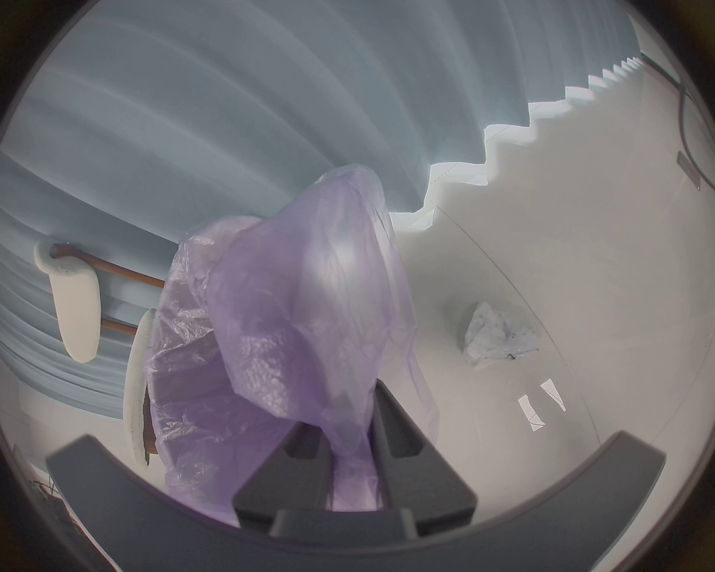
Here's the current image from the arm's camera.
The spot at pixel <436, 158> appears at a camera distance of 16.5 inches.
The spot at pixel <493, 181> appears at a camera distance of 14.3 inches.
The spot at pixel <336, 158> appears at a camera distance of 13.5 inches.
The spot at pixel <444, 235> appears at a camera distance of 16.3 inches.
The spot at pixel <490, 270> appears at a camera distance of 13.0 inches.
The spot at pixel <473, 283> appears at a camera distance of 13.6 inches.
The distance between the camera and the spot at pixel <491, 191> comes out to 14.3 inches.
